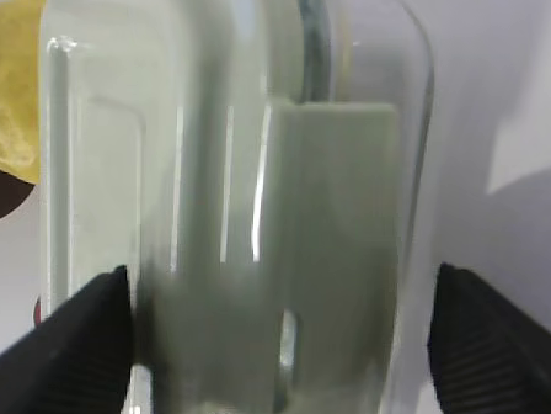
Question: Can you tell how far the point at (290,104) is from the camera? Don't use digits.
Answer: eighty-seven millimetres

Question: depth check: the point at (410,254) vs the point at (245,48), which is farther
Answer: the point at (410,254)

Question: How far back from the lens is the point at (495,234)? Don't use digits.
Answer: one hundred twenty-eight millimetres

Question: How far is the point at (330,356) from where the picture was taken? Don't use digits.
Answer: one hundred one millimetres

Question: Checking: how far is the point at (295,75) from my camera right now? Don't use digits.
Answer: ninety millimetres

Question: Straight-line distance, the point at (295,75) to the point at (330,356)? Don't use digits.
Answer: forty-six millimetres

Question: Estimate depth: the point at (262,200). Don't use digits.
Answer: ninety millimetres

Question: Please determine how far apart the point at (495,234) and the point at (245,48) are. Don't use digits.
Answer: seventy millimetres

